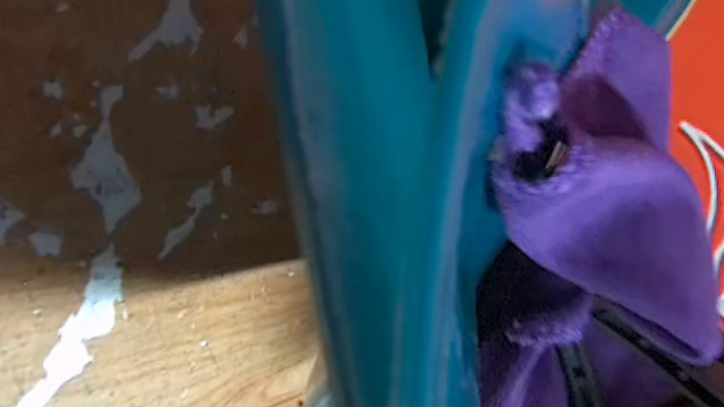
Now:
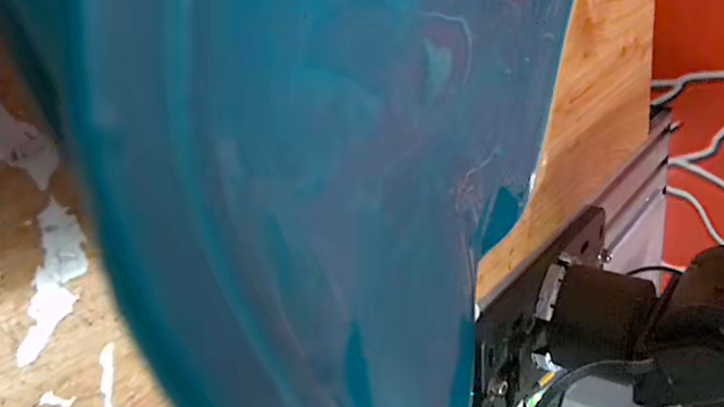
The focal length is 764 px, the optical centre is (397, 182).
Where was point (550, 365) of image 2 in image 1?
out of view
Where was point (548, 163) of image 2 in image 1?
hidden
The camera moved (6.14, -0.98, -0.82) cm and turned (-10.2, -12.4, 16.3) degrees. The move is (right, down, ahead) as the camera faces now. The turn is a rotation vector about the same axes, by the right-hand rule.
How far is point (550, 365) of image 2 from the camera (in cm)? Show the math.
Match in image 1: out of view, so can't triangulate
Depth ≈ 47.6 cm
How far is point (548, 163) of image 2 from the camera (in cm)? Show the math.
Match in image 1: hidden, so can't triangulate
Depth ≈ 47.0 cm
